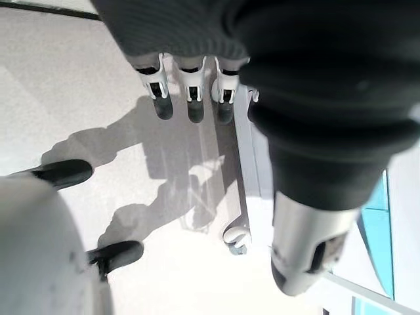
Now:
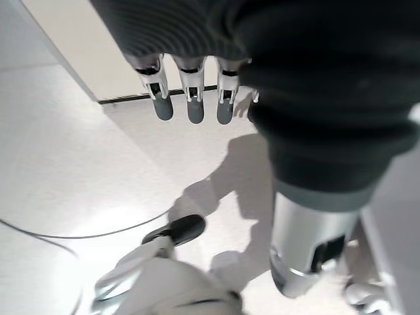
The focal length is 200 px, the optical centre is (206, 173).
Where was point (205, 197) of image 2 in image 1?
[101, 146]
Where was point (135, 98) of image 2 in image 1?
[7, 6]
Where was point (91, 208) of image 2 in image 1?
out of view
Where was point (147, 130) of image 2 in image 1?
[22, 52]
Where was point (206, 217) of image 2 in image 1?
[99, 166]
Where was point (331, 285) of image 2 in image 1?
[214, 230]
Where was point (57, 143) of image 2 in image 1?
out of view
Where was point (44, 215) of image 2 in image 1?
out of view
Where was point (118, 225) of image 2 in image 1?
out of view
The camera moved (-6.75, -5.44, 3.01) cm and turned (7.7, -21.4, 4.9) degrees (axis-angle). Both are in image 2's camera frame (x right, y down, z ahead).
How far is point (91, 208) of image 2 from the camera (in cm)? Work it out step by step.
Match in image 1: out of view, so can't triangulate
Depth by eye ≈ 60.3 cm
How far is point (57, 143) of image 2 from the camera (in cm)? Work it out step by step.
Match in image 1: out of view, so can't triangulate
Depth by eye ≈ 62.0 cm
